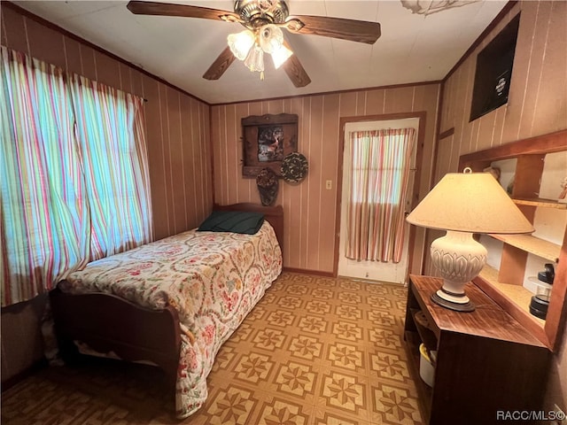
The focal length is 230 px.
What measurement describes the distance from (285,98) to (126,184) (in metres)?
2.03

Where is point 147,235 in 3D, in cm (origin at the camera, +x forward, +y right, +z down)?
(225, -134, 22)

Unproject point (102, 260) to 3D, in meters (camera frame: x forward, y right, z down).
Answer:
(1.74, -1.37, 0.37)

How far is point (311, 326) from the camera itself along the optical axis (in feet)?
6.63

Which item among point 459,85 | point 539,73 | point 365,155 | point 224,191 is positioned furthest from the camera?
point 224,191

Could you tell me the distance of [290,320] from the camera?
2109mm

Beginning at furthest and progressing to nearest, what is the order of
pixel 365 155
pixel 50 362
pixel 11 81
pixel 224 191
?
pixel 224 191 → pixel 365 155 → pixel 50 362 → pixel 11 81

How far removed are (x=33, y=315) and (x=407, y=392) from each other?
2.46m

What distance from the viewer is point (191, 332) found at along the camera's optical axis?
131 cm

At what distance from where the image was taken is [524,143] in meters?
1.16

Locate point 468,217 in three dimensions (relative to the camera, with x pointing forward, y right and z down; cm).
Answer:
(109, 88, 2)

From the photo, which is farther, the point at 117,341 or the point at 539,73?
the point at 117,341

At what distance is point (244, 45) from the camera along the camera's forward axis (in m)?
1.19

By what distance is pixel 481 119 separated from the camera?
1634 millimetres

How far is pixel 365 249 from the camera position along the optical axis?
284 cm

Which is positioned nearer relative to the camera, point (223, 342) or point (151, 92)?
point (223, 342)

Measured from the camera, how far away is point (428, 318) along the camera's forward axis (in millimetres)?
1248

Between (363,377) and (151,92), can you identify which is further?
(151,92)

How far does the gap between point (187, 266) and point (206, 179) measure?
1849mm

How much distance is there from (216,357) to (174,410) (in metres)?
0.41

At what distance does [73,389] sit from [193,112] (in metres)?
2.78

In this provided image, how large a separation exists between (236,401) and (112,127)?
2.21m

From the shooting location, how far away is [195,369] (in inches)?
49.7
